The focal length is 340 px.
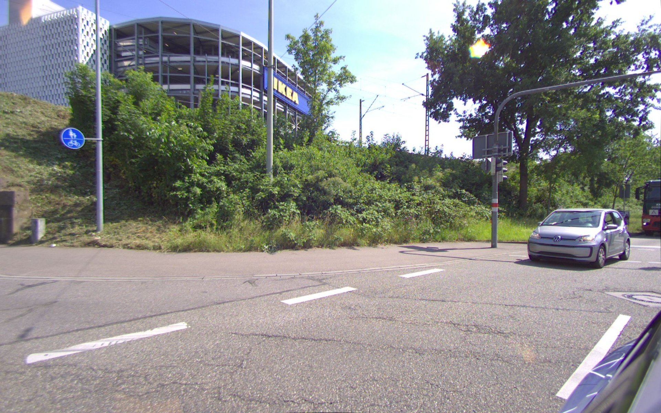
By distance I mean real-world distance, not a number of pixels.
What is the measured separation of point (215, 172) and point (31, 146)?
7434mm

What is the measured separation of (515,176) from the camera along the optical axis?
3398 cm

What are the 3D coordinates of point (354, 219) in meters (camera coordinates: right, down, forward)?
(1.00, 0.57, 12.21)

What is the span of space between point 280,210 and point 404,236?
502cm

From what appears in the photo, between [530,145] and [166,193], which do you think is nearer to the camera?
[166,193]

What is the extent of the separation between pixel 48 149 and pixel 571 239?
18566 mm

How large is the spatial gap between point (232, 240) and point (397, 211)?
291 inches

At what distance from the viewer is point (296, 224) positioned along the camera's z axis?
11058mm

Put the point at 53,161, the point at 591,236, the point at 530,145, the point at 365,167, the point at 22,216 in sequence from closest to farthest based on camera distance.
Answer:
the point at 591,236, the point at 22,216, the point at 53,161, the point at 365,167, the point at 530,145

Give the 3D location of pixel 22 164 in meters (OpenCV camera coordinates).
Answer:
(-11.03, -1.33, 12.40)

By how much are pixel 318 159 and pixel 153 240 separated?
23.6 feet

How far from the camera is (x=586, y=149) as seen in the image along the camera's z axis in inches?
869

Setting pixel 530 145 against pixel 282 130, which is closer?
pixel 282 130

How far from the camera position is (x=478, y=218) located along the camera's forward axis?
58.4ft

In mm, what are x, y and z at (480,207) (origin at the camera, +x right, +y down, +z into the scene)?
(7413, 215, 16388)

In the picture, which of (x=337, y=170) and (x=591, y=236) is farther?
(x=337, y=170)

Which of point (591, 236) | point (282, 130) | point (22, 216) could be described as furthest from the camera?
point (282, 130)

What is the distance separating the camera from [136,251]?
31.8 ft

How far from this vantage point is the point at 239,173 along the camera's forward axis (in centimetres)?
1319

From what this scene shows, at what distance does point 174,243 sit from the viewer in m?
9.91

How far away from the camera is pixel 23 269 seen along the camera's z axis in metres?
7.55

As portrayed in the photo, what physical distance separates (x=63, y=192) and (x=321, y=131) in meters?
11.4

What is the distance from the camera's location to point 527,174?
28.3 metres
